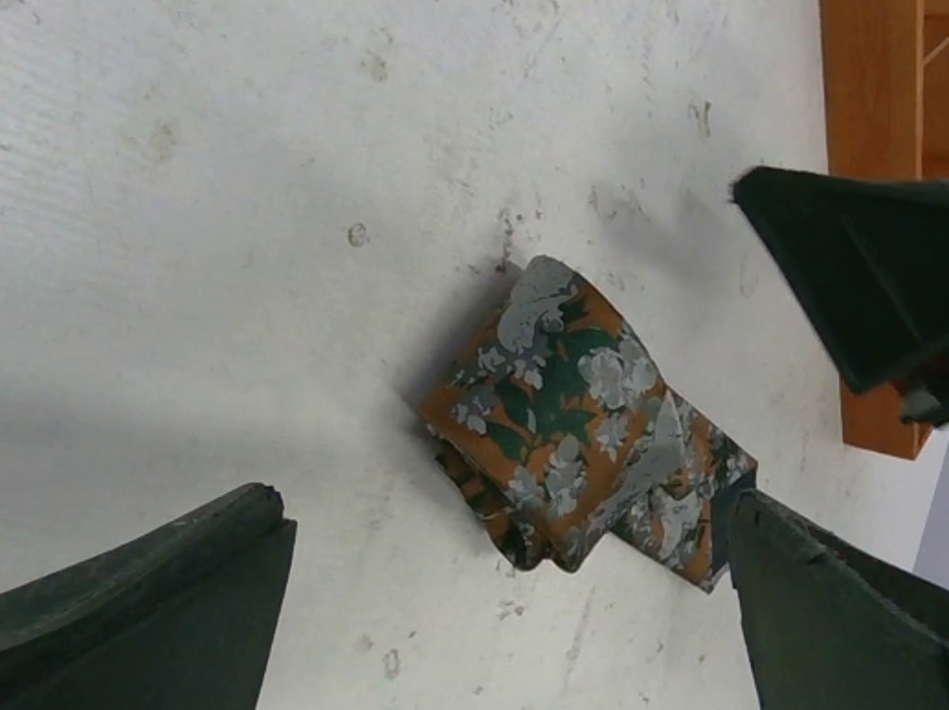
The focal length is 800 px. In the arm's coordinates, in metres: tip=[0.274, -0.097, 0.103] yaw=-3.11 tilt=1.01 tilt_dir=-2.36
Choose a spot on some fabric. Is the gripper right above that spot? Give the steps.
Fabric: at (582, 455)
Where the gripper would land: (239, 408)
Error right in the image ≈ 0.075 m
Error up in the image ≈ -0.019 m
Image right, in the arm's axes = (cos(yaw), sin(yaw)) = (cos(-3.11), sin(-3.11)) = (-1.000, -0.032)
Image up, in the arm's axes = (-sin(yaw), cos(yaw)) = (0.032, -1.000)
Move = error right × image right + error up × image up = 0.075 × (-1.000, -0.032) + (-0.019) × (0.032, -1.000) = (-0.076, 0.017) m
Target = tip + move = (0.274, -0.097) + (-0.076, 0.017) = (0.198, -0.080) m
Length of the move = √((-0.076)² + 0.017²) = 0.078 m
Lined up (within 0.02 m)? 0.078 ≥ 0.02, so no
